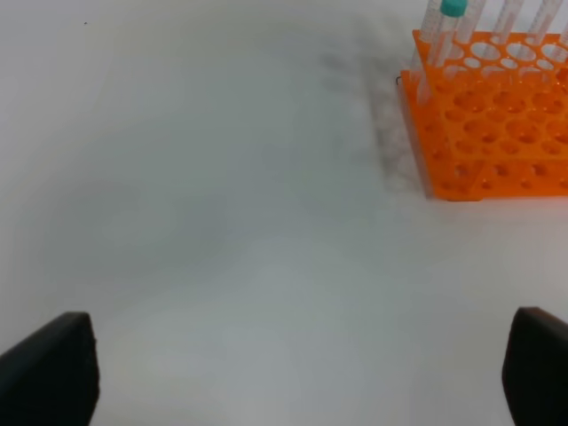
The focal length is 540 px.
Camera view: the rack at (497, 133) left or right of the gripper? Reply in plain English. Answer: Pretty sure it's right.
What's the approach distance from the fingertips to the rack at (497, 133)? A rough figure will do. Reply in plain English. Answer: Looks like 31 cm.
